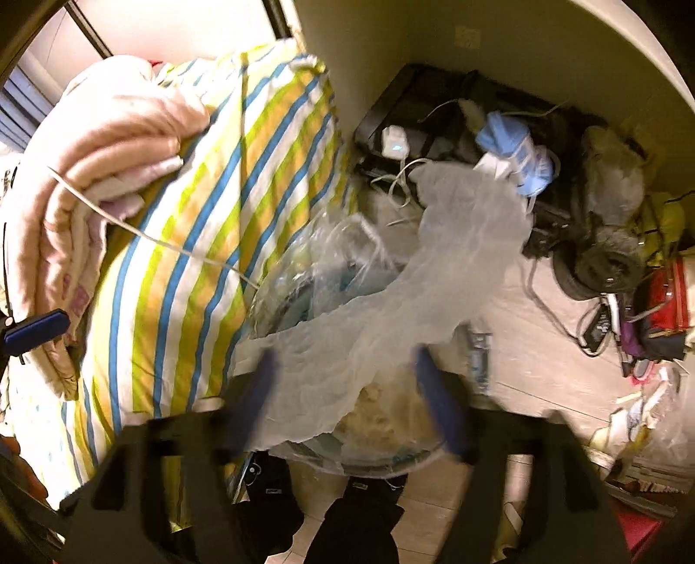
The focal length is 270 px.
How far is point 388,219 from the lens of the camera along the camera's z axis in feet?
2.053

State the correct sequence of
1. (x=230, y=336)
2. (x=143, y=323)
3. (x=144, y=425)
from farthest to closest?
(x=230, y=336) > (x=143, y=323) > (x=144, y=425)

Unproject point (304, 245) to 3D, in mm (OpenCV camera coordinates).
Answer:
(-46, -48, 303)

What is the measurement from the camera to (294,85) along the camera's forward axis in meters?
0.266

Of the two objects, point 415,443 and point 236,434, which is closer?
point 236,434

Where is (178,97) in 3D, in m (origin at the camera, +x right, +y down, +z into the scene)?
(-0.169, -0.193, 0.178)

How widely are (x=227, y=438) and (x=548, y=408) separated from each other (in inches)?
28.39

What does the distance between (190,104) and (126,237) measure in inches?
5.86

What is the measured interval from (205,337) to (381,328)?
20.0cm

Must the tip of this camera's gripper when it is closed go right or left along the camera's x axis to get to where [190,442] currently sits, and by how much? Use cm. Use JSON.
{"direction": "left", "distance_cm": 4.7}

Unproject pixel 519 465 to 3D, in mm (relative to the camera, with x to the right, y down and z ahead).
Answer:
(440, 449, 444)

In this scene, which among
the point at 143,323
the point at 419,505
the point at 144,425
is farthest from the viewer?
the point at 419,505

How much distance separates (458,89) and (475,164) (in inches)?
14.58

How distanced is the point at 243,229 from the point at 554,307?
2.298ft

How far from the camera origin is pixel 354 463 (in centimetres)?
24.1

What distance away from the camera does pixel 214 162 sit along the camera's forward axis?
22.4 centimetres

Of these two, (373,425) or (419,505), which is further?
(419,505)

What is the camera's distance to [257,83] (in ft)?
0.786

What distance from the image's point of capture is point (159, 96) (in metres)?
0.163

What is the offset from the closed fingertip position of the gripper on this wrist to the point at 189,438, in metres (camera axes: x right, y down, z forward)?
(-0.048, 0.010, -0.068)

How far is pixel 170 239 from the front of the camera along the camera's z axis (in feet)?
0.685

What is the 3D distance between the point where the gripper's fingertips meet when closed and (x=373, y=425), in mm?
152

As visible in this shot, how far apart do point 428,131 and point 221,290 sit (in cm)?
55.4

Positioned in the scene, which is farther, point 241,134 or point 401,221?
point 401,221

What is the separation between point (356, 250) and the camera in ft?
0.947

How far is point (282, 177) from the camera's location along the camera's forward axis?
0.286 meters

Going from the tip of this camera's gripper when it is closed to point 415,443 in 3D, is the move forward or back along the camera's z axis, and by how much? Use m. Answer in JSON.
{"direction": "forward", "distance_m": 0.103}
